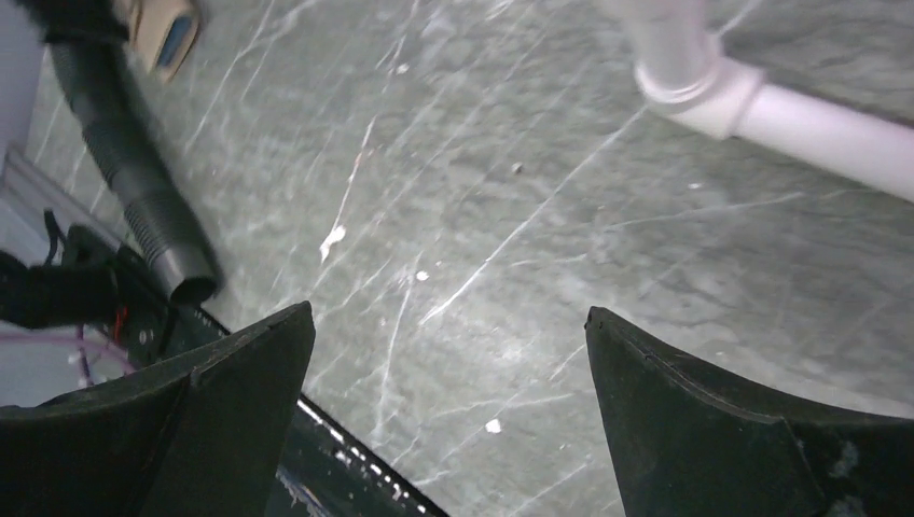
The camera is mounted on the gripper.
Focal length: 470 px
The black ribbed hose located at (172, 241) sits 15.1 inches from the camera.
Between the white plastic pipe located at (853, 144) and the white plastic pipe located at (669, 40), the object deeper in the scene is the white plastic pipe located at (853, 144).
